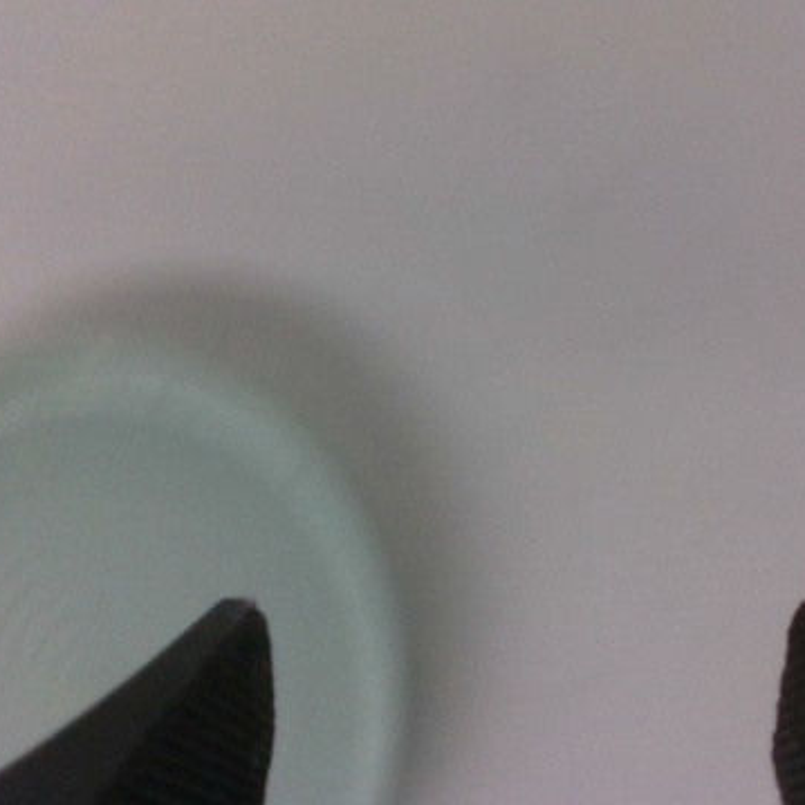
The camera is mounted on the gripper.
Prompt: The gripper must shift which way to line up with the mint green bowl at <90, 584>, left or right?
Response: Left, judging by the image.

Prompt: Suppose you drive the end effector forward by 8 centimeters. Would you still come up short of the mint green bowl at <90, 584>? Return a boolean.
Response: True

